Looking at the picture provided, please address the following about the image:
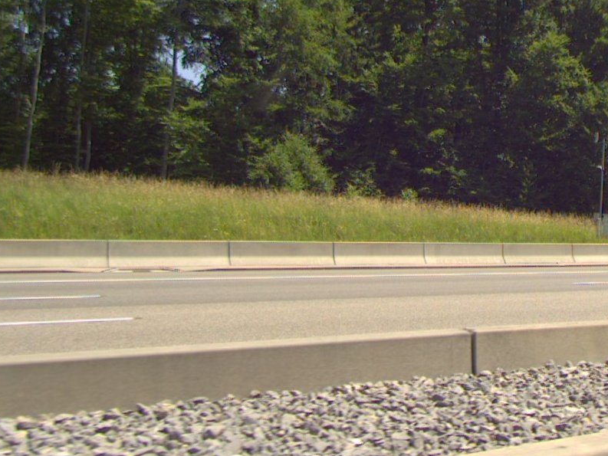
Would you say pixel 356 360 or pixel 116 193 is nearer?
pixel 356 360

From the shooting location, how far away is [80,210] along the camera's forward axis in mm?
27656

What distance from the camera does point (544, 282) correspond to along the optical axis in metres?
17.5

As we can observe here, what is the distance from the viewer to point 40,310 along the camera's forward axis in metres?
12.1

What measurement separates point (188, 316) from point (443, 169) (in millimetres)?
42729

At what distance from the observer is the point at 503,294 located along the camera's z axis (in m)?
14.5

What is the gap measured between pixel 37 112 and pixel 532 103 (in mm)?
40509

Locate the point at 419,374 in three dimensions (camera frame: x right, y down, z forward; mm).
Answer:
(664, 808, 4288)

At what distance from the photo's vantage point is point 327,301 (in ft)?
43.4

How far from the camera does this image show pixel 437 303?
42.5 ft

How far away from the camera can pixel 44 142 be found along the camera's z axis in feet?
220

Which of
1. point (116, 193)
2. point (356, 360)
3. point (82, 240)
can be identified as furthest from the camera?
point (116, 193)

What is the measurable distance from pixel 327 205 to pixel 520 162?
2221 cm

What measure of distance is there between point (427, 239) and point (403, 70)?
94.4 ft

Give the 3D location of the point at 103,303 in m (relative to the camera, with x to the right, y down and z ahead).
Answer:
(-3.19, 1.18, 12.97)

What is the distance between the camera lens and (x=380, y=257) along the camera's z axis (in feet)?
84.1

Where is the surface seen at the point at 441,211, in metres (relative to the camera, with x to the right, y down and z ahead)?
(6.35, -0.72, 34.31)

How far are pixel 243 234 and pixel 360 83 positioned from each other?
34.1 m

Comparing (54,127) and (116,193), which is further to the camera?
(54,127)

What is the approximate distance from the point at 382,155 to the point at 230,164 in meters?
15.5

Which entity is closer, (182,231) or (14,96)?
(182,231)

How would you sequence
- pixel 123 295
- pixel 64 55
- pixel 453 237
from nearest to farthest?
pixel 123 295 < pixel 453 237 < pixel 64 55

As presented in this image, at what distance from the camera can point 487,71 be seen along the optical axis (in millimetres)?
60861
